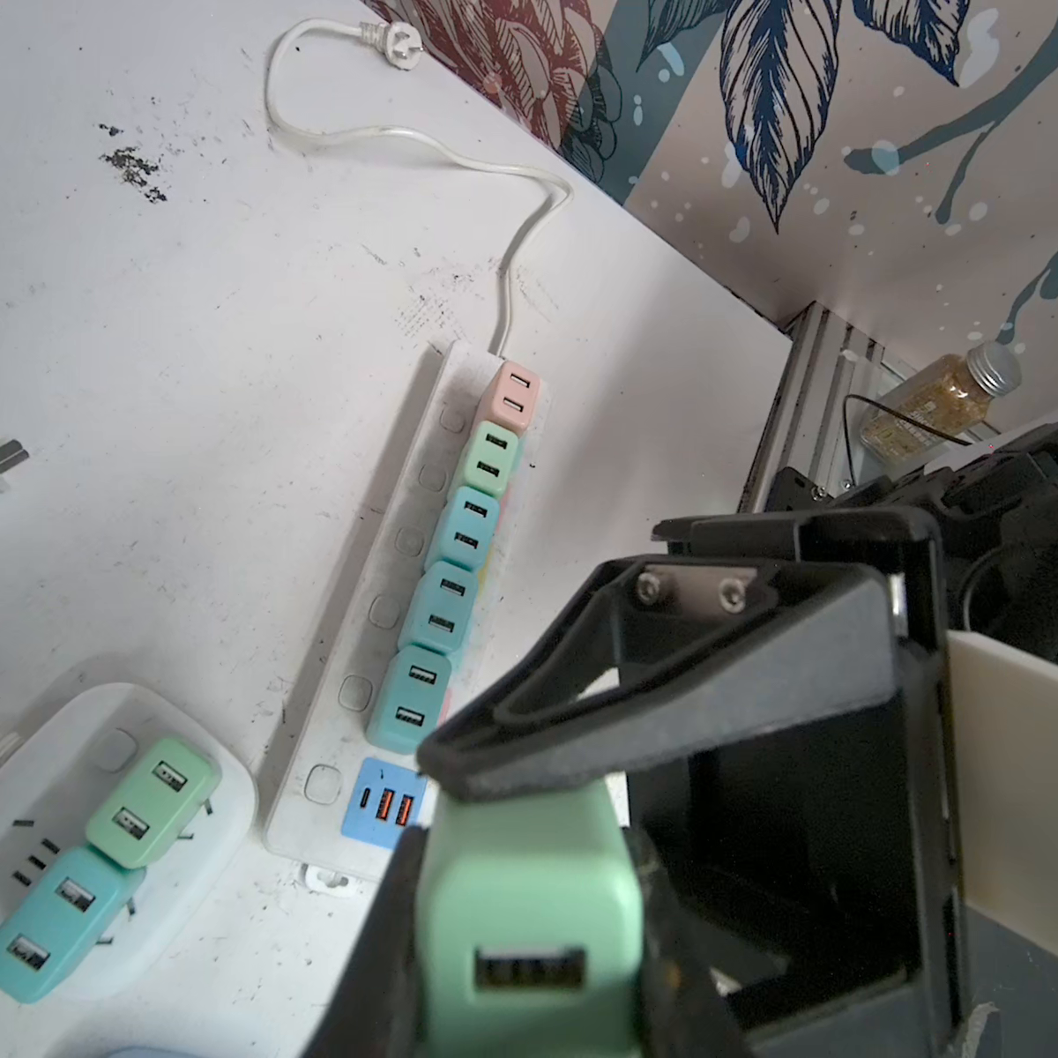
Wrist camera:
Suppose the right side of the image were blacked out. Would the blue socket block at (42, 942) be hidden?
no
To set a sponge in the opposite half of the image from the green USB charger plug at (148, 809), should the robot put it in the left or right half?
right
